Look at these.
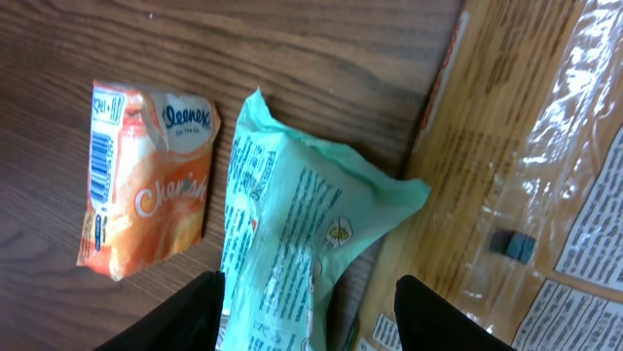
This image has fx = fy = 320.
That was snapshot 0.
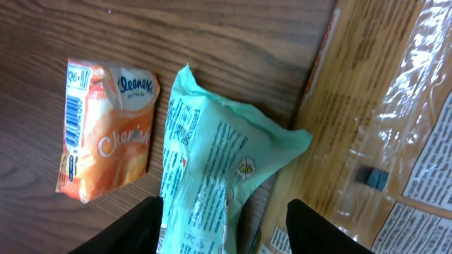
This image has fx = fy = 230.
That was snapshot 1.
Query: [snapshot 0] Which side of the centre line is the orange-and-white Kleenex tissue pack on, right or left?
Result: left
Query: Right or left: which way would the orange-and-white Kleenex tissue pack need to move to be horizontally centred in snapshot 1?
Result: right
